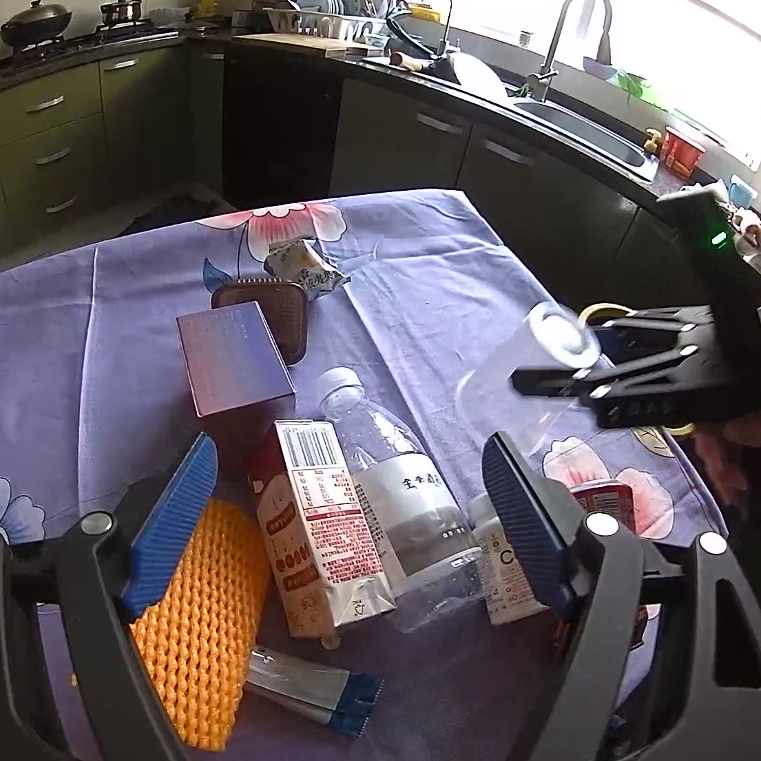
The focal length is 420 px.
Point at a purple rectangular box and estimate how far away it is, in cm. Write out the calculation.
Location: (239, 379)
Opposite edges: (194, 401), (290, 379)
Apparent size = sqrt((290 - 194)**2 + (401 - 379)**2) = 98 px
Physical size ~ 5.3 cm
Depth = focal length * physical size / apparent size = 420 * 5.3 / 98 = 22.7 cm
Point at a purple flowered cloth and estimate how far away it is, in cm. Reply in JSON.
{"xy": [55, 363], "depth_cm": 29.0}
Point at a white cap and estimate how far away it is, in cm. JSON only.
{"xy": [335, 379], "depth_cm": 28.6}
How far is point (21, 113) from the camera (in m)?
1.02
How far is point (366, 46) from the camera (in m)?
1.13
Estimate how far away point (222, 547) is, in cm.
19.0
